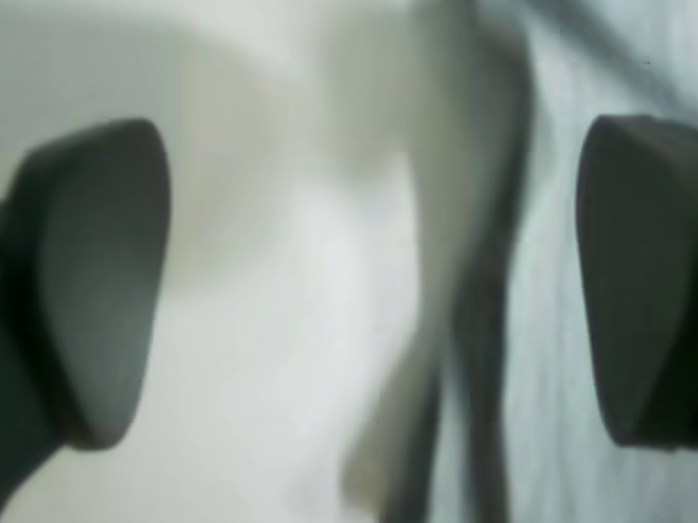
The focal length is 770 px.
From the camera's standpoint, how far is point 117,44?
12.2 centimetres

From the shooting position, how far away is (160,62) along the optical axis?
0.410 feet

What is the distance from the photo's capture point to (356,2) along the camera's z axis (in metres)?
0.139

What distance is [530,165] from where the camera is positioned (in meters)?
0.148

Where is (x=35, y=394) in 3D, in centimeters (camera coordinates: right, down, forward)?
(-3.4, 1.4, 8.7)

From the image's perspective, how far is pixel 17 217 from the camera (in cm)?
7.9

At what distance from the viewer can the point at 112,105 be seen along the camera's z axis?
122mm

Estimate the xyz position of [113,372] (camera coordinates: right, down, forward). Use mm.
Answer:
(-28, 13, 95)

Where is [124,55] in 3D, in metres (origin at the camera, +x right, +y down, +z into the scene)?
(-0.035, -0.033, 0.123)

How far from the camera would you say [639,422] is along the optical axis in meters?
0.086

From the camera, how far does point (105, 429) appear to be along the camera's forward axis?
0.094 m

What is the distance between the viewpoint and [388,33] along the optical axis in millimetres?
141
